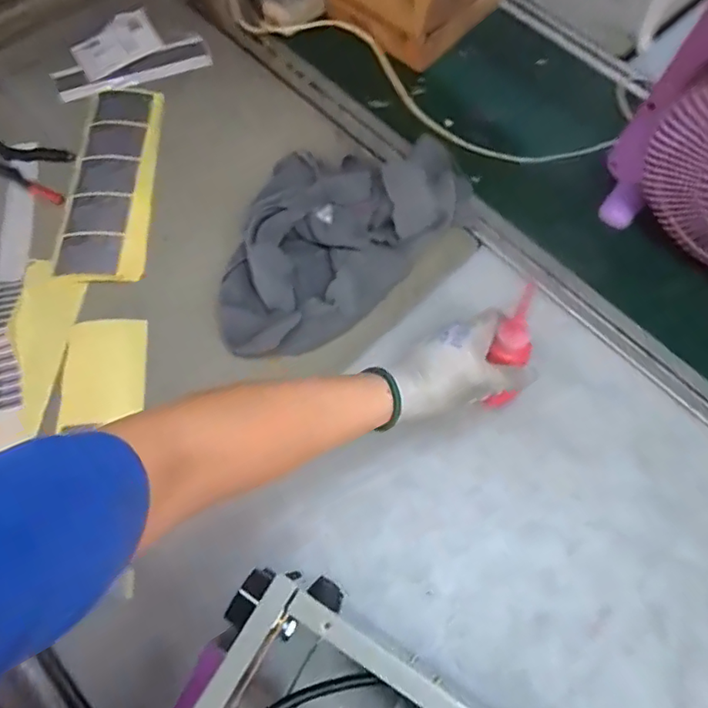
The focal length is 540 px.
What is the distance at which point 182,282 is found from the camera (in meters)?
0.593

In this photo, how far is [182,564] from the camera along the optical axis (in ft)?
1.638

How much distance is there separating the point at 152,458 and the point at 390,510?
0.922 ft

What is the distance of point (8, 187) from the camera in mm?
637

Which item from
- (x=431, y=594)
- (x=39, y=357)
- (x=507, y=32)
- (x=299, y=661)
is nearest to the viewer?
(x=299, y=661)

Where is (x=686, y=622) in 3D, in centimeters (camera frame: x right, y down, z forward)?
(29.9, 24.2, 49.9)

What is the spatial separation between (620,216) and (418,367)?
0.377 meters

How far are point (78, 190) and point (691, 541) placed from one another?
0.748 meters

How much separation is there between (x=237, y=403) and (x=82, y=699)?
0.307m

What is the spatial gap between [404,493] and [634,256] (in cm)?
41.1

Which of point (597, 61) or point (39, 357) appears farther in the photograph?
point (597, 61)

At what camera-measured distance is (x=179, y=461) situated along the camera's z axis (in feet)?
1.059

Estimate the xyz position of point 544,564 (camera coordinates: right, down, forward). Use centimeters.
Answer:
(17.6, 19.5, 51.1)

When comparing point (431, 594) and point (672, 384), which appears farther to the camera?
point (672, 384)

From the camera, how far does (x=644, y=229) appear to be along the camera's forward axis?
0.665 metres

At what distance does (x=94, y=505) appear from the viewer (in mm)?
263

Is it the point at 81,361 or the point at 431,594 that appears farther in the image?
the point at 81,361

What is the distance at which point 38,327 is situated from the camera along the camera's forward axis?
0.557 metres

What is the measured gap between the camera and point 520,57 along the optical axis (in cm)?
75.9

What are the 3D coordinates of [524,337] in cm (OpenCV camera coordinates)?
(15.1, -1.6, 48.2)

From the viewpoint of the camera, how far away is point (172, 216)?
1.927ft

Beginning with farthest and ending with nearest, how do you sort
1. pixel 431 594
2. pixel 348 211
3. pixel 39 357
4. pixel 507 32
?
1. pixel 507 32
2. pixel 348 211
3. pixel 39 357
4. pixel 431 594

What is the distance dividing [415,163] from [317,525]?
16.05 inches
